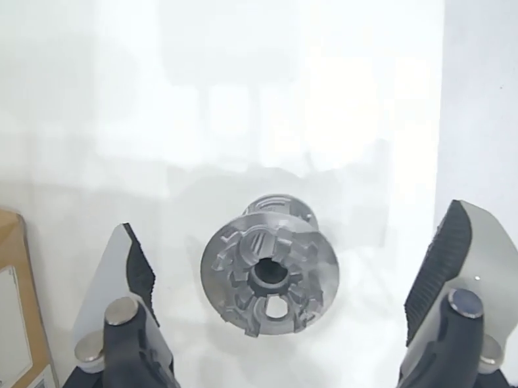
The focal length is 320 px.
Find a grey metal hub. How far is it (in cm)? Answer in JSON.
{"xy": [270, 275], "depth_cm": 12.5}
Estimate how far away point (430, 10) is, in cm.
14.4
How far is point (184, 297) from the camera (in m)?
0.198
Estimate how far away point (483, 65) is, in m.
0.650
